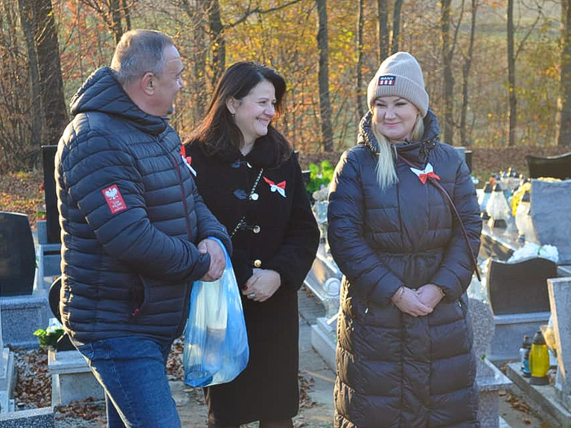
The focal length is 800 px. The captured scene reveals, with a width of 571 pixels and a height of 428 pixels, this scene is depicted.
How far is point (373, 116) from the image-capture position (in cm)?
355

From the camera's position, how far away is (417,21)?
2722 cm

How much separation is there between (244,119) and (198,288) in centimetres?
87

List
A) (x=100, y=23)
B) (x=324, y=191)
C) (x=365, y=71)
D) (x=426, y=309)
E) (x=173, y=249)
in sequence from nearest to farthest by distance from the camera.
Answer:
1. (x=173, y=249)
2. (x=426, y=309)
3. (x=324, y=191)
4. (x=100, y=23)
5. (x=365, y=71)

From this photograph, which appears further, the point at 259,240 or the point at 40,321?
the point at 40,321

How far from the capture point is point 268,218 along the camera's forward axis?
11.8 feet

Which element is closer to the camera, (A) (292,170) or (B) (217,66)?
(A) (292,170)

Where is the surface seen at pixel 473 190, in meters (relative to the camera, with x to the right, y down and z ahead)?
(0.81, -0.10, 3.46)

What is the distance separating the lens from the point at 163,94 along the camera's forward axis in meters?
2.82

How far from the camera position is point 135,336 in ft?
8.99

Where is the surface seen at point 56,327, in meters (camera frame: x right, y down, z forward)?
(-1.66, 0.82, 5.79)

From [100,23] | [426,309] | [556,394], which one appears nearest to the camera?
[426,309]

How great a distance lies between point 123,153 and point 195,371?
3.09 ft

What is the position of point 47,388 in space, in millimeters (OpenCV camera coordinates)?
(-1819, 1330, 6117)

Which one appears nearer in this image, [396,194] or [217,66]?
[396,194]

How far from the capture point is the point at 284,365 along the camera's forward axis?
3.67m

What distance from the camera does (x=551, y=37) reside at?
36.4 meters

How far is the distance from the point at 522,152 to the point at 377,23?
26.2ft

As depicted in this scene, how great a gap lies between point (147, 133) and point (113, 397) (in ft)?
3.03

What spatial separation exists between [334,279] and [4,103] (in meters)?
12.6

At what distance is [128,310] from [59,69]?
14438 millimetres

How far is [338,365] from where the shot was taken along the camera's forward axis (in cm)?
352

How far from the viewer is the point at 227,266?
123 inches
